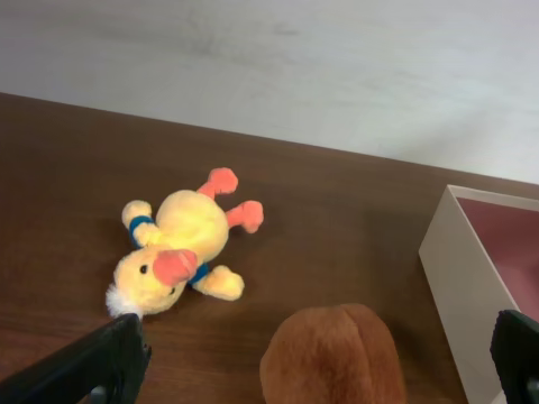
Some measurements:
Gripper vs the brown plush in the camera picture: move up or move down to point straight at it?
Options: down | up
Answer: down
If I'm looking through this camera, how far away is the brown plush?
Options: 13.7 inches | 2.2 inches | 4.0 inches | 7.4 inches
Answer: 7.4 inches
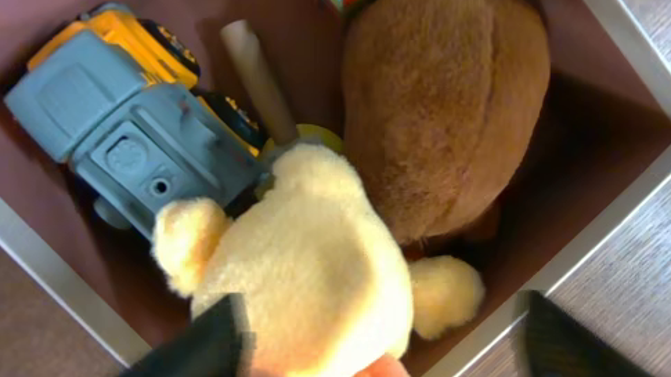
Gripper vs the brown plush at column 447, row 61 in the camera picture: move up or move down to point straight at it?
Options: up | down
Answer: up
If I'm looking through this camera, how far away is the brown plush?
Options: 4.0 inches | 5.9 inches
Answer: 5.9 inches
